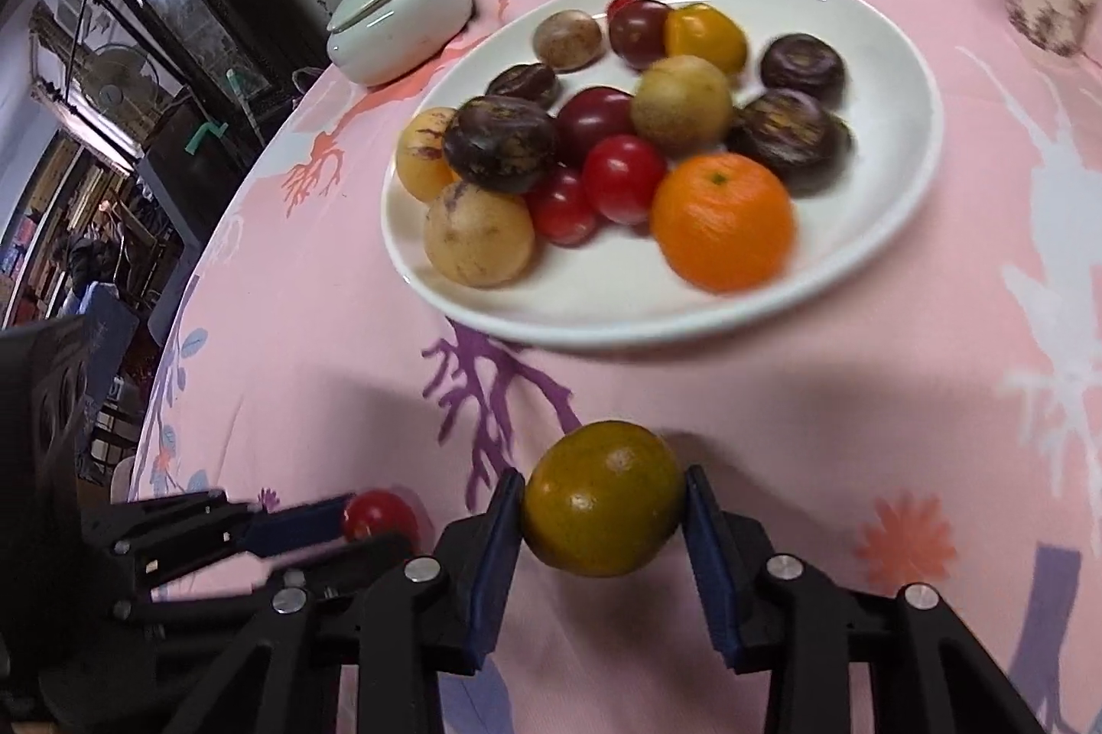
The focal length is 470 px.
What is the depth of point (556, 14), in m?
0.215
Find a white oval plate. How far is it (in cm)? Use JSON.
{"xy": [609, 290], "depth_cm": 16.7}
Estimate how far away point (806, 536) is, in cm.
12.3
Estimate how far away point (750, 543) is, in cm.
8.6
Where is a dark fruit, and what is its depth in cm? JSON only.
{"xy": [498, 142], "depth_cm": 13.4}
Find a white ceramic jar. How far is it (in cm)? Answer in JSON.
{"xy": [410, 8], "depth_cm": 27.2}
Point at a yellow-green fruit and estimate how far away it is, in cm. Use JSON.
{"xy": [605, 495], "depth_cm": 10.0}
